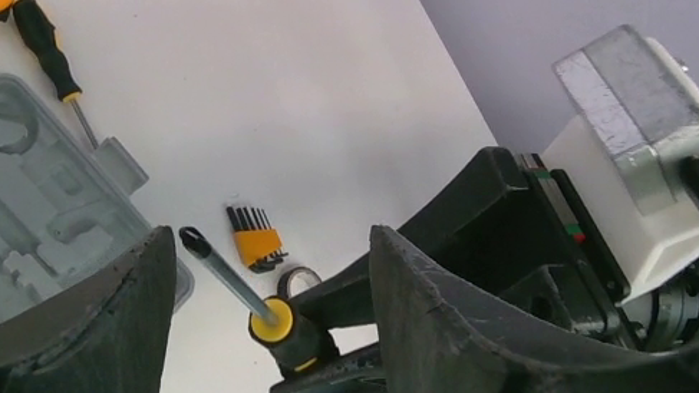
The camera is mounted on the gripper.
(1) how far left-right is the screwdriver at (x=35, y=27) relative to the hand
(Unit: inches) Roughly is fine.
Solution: 7 in left
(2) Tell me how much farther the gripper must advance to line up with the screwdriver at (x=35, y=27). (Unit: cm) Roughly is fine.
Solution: about 26 cm
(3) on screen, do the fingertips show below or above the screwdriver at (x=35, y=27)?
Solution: below
